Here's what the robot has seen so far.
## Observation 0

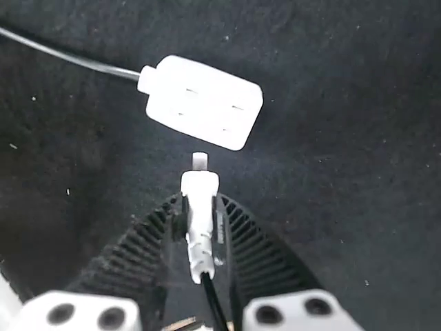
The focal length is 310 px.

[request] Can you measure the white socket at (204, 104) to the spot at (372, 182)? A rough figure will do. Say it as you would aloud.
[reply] Eleven centimetres
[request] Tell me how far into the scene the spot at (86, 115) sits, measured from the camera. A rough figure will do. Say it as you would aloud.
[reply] Seventeen centimetres
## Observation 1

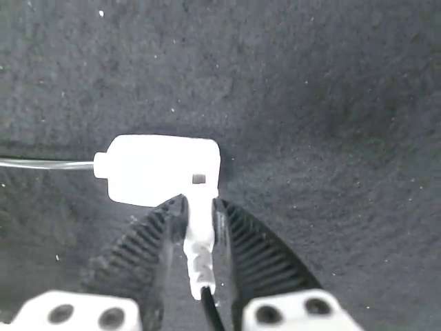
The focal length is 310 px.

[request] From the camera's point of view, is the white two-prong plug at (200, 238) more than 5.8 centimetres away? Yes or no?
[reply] Yes
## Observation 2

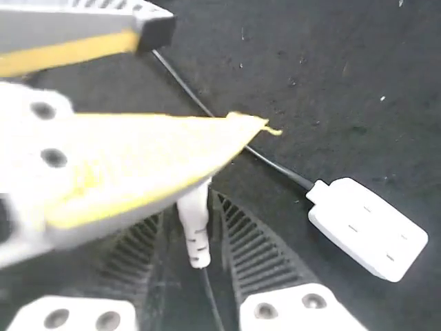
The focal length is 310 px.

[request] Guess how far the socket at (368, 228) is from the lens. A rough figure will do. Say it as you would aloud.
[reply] Fifteen centimetres
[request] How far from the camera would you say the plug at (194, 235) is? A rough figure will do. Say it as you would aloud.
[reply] Twelve centimetres
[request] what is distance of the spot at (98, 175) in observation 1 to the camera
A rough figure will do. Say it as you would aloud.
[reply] Fifteen centimetres
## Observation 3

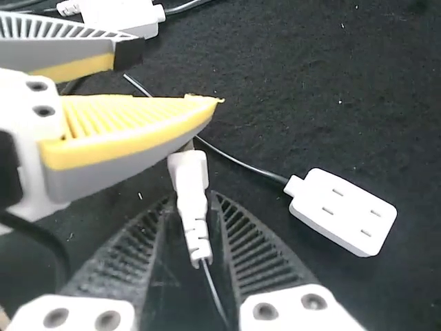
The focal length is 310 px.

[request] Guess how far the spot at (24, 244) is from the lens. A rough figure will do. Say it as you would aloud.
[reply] Nineteen centimetres
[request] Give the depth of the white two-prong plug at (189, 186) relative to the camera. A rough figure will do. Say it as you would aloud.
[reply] Twelve centimetres
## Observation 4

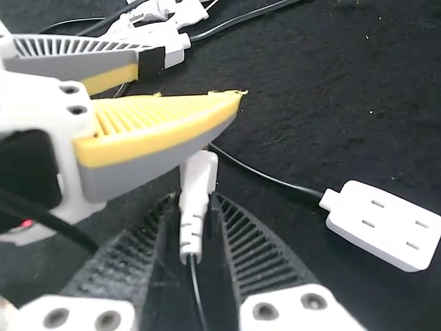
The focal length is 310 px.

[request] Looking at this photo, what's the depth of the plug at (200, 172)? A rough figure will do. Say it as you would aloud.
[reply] Twelve centimetres
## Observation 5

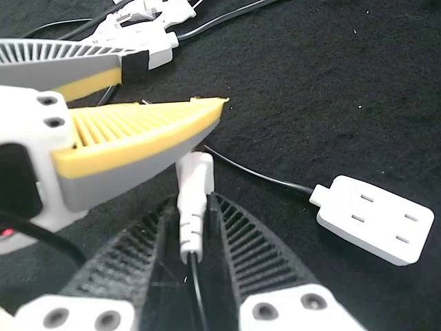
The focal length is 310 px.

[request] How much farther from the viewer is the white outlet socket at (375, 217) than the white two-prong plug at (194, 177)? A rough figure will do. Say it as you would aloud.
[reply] Three centimetres
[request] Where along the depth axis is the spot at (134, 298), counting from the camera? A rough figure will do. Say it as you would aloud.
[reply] Eight centimetres
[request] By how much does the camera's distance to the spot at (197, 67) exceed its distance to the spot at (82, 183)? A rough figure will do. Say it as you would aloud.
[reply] Fifteen centimetres
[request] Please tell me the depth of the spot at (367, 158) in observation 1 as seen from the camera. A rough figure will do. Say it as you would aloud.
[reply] Fifteen centimetres
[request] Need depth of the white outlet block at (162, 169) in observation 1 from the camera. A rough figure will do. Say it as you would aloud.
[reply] Fourteen centimetres
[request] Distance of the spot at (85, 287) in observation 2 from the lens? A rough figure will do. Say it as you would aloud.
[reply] Eight centimetres
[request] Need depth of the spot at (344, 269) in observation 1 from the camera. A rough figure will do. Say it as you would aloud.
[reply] Nineteen centimetres
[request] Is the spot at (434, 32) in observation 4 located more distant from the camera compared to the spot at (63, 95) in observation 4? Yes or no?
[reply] Yes
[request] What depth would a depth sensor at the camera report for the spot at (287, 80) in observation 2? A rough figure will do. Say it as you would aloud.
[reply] Eighteen centimetres
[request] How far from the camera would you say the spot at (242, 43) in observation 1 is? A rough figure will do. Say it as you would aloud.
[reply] Twelve centimetres
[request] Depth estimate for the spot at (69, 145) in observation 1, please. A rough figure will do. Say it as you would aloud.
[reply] Fifteen centimetres
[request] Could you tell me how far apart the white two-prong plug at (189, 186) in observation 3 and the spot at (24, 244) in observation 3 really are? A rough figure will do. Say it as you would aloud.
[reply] Thirteen centimetres
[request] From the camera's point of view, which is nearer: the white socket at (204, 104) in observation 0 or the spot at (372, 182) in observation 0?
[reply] The white socket at (204, 104) in observation 0
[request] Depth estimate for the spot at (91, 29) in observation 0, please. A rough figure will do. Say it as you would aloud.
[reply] Fifteen centimetres
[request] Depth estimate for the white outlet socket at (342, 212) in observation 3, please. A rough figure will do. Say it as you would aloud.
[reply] Sixteen centimetres
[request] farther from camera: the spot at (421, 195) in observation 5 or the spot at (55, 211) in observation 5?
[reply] The spot at (421, 195) in observation 5
